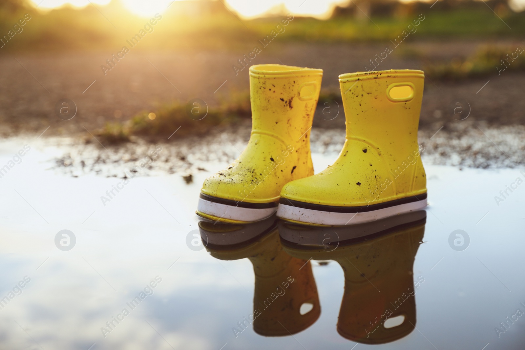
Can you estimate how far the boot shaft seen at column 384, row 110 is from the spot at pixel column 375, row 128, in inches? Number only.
0.9

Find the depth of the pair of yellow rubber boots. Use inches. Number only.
31.3

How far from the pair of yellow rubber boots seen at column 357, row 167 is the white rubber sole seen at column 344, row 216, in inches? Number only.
2.4

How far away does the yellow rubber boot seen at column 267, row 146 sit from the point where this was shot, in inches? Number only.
32.2

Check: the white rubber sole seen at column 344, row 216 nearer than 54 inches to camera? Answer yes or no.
yes

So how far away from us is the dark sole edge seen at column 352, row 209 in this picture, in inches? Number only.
30.5

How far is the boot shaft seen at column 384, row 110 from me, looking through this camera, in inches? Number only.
31.3

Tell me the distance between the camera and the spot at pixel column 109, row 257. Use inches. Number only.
28.0

